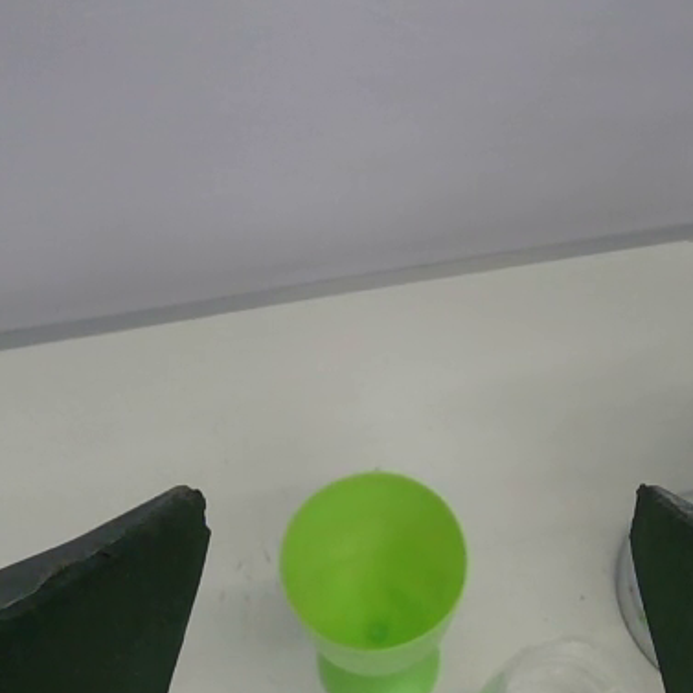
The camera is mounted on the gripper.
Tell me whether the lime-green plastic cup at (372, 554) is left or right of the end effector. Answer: Left.
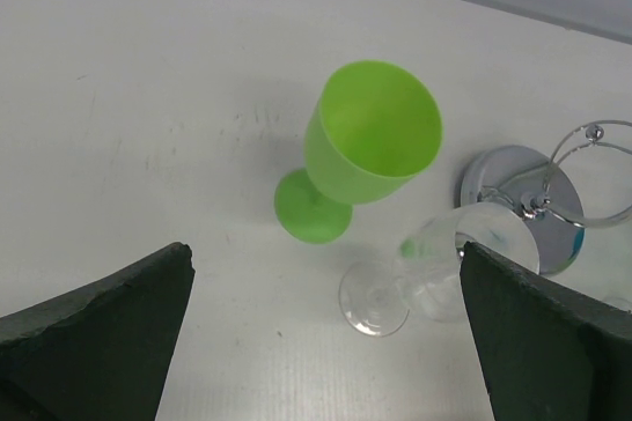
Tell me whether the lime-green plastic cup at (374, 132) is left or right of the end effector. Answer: Right.
